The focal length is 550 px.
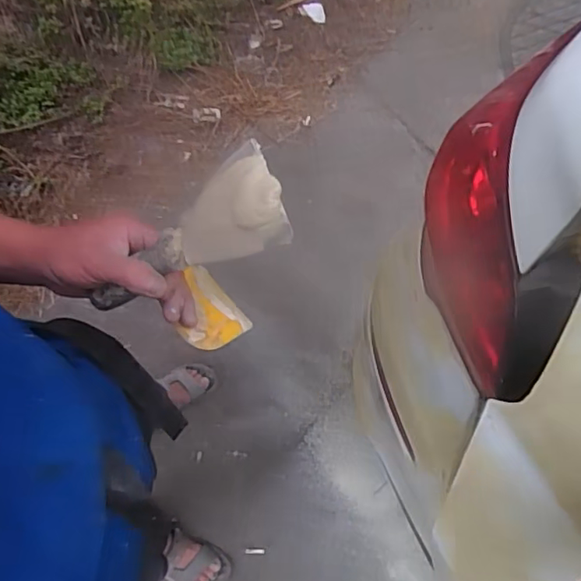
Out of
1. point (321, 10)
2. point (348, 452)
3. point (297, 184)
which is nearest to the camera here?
point (348, 452)

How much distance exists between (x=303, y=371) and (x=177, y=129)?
2.754 feet

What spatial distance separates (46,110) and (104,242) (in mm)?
1444

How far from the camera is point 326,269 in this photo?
146.5 cm

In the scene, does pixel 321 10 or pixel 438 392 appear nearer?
pixel 438 392

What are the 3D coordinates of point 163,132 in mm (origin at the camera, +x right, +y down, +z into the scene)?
(-388, -483, 1679)

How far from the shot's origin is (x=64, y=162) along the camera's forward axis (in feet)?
5.376

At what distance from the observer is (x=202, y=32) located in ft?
5.624

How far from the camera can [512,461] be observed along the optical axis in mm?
420

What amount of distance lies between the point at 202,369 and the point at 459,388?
87.3cm

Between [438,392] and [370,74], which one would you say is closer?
[438,392]

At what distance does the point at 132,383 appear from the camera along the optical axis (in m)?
0.630

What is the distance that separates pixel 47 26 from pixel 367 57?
3.274ft

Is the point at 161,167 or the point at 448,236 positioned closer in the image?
the point at 448,236

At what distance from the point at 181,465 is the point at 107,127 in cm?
101.8

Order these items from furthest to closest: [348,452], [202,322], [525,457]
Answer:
1. [348,452]
2. [202,322]
3. [525,457]

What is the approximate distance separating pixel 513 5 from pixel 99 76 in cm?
141.6

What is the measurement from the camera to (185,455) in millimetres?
1342

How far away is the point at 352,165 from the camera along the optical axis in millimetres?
1647

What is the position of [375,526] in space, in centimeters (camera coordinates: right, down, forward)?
(19.7, 55.0, 128.1)

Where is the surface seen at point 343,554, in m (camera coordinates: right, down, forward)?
(0.122, 0.610, 1.273)

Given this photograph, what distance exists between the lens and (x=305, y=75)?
5.779 feet

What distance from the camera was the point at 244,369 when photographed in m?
1.410
